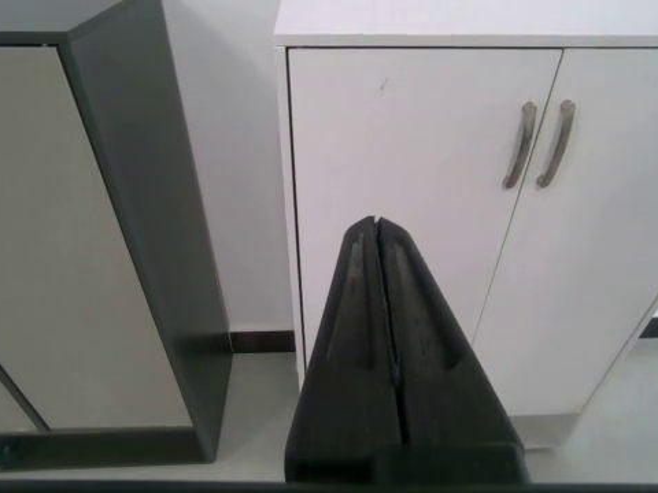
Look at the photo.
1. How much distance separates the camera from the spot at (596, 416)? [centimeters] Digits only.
86.2
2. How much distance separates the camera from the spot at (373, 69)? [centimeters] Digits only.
39.3
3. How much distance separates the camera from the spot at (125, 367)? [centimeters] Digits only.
63.4
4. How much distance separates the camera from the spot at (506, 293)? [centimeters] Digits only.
56.5
